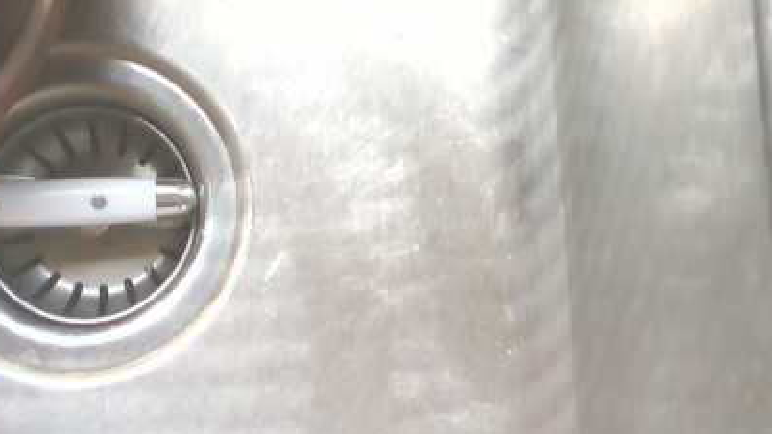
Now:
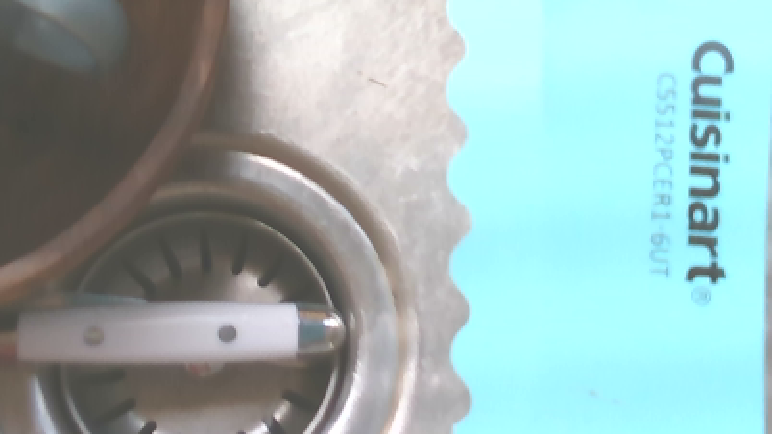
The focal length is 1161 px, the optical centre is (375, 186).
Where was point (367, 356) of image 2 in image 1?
[213, 216]
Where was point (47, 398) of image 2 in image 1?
out of view
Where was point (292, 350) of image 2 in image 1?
[152, 213]
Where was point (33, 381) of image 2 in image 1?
out of view
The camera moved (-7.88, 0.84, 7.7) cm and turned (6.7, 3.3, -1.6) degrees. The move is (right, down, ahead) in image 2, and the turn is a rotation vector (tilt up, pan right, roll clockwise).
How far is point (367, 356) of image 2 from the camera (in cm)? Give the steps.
Same point in image 1: (213, 216)
Lens distortion: small
Without the rotation = (213, 216) rotated by (-6.7, -3.3, 1.6) degrees = (139, 348)
Parallax in x = 139 - 367 = -228 px
Pixels from centre = 139 - 375 = -236 px
Depth = (focal length * move right - pixels from centre * move ahead) / parallax = (1161 * (-7.88) - (-236) * 7.7) / (-228) = (-9148.68 - (-1817.2)) / (-228) = -7331.48 / (-228) = 32.2 cm
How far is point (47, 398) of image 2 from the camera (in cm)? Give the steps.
Same point in image 1: out of view, so can't triangulate
Estimated depth ≈ 31.3 cm
